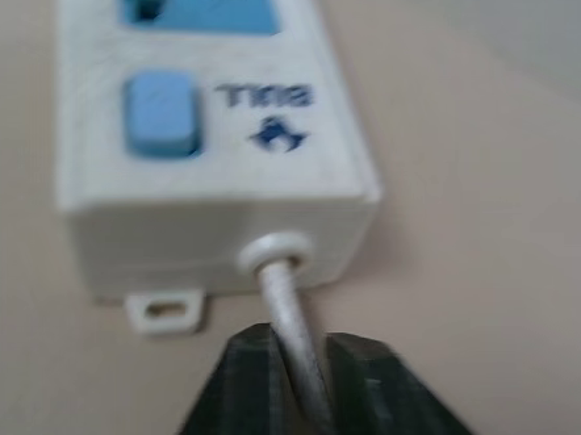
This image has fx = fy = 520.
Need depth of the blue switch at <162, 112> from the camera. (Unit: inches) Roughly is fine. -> About 4 inches.
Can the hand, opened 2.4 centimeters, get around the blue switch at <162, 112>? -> yes
